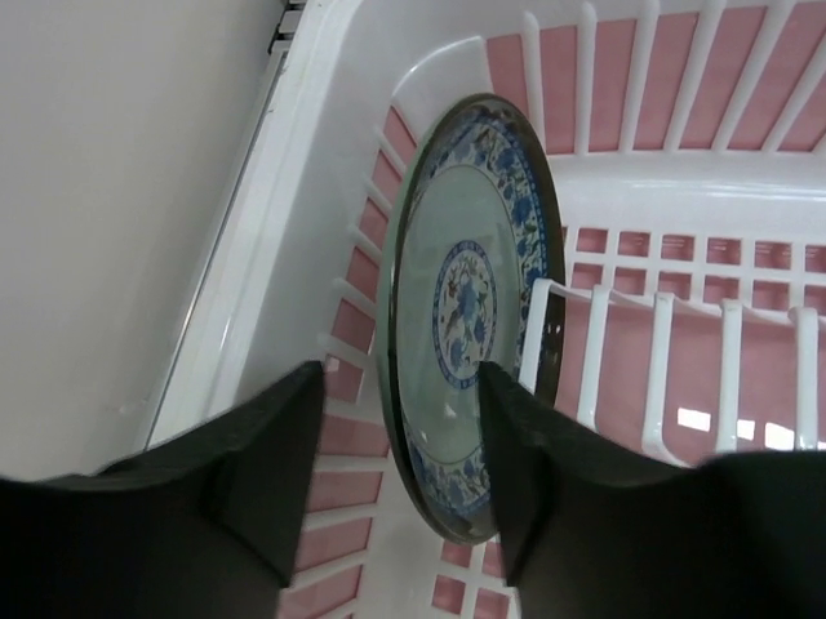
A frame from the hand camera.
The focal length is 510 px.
Question: After turning this image 90 degrees to the right, is the dish rack at (675, 112) in the top or bottom half?
Answer: bottom

Question: In a per-half count of items, which half's total, right or left, does the dish rack at (675, 112) not add to?
Answer: left

